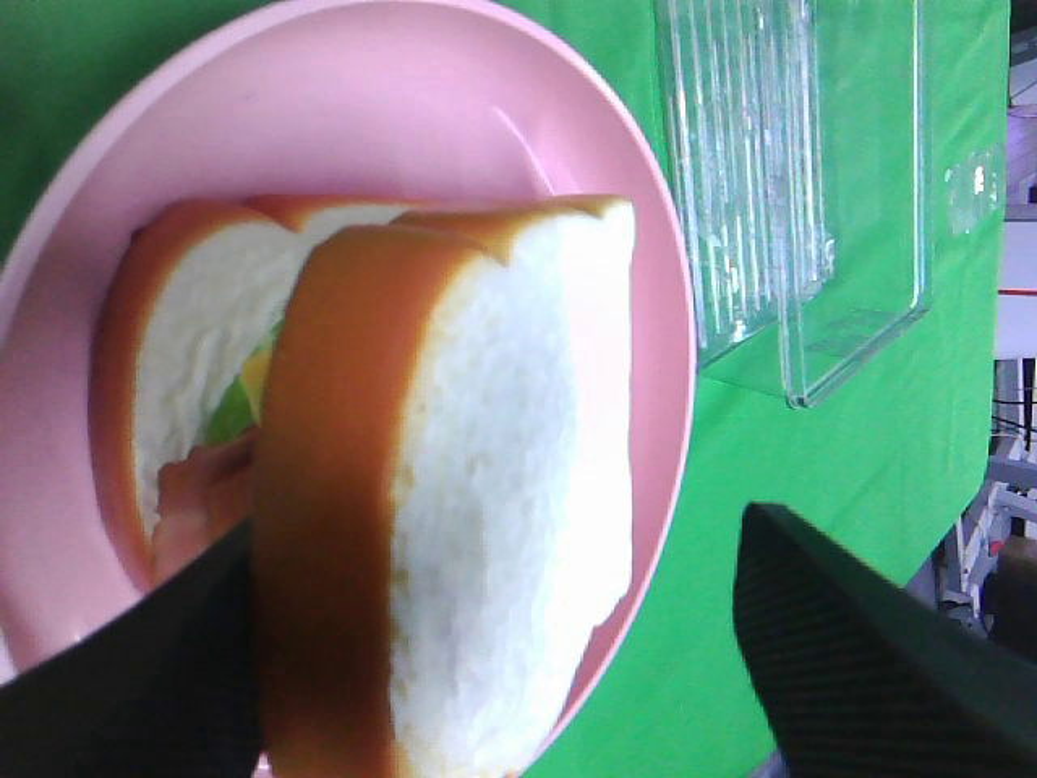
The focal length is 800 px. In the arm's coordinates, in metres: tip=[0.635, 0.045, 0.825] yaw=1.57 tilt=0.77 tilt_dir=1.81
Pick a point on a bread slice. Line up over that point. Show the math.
Bread slice: pixel (441, 542)
Going straight down, the gripper lands at: (514, 563)
Offset right in the image ≈ -0.019 m
Offset up in the image ≈ 0.012 m
Image right, in the arm's axes = (cos(yaw), sin(yaw)) = (cos(1.57), sin(1.57)) = (0.001, 1.000)
Image up, in the arm's axes = (-sin(yaw), cos(yaw)) = (-1.000, 0.001)
Move = offset right * image right + offset up * image up = -0.019 * (0.001, 1.000) + 0.012 * (-1.000, 0.001) = (-0.012, -0.019) m
New position = tip + move = (0.635, 0.045) + (-0.012, -0.019) = (0.623, 0.026) m
Distance to move = sqrt((-0.012)^2 + (-0.019)^2) = 0.022 m
Lined up to begin with (within 0.02 m)? 0.022 >= 0.02, so no
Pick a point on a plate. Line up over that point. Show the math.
Plate: pixel (373, 98)
Going straight down, the gripper lands at: (514, 563)
Offset right in the image ≈ 0.037 m, after correcting for the viewing angle (in raw pixels, the point is left of the landing spot)
Offset up in the image ≈ 0.077 m
Image right, in the arm's axes = (cos(yaw), sin(yaw)) = (cos(1.57), sin(1.57)) = (0.001, 1.000)
Image up, in the arm's axes = (-sin(yaw), cos(yaw)) = (-1.000, 0.001)
Move = offset right * image right + offset up * image up = 0.037 * (0.001, 1.000) + 0.077 * (-1.000, 0.001) = (-0.077, 0.037) m
New position = tip + move = (0.635, 0.045) + (-0.077, 0.037) = (0.558, 0.082) m
Distance to move = sqrt((-0.077)^2 + 0.037^2) = 0.085 m
Lined up to begin with (within 0.02 m)? 0.085 >= 0.02, so no
